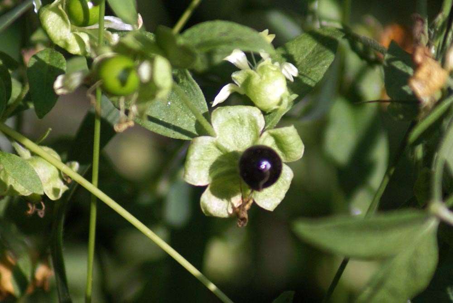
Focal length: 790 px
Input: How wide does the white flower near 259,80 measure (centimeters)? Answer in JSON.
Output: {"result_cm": 1.5}
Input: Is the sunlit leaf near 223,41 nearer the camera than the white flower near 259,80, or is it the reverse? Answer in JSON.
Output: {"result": "sunlit leaf"}
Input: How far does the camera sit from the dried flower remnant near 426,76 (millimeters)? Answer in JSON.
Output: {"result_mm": 141}
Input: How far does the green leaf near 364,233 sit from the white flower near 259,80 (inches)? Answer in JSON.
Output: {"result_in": 2.0}
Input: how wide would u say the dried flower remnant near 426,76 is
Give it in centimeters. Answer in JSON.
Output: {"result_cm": 0.7}
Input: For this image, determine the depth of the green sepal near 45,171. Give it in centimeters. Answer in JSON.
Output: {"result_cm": 16.5}
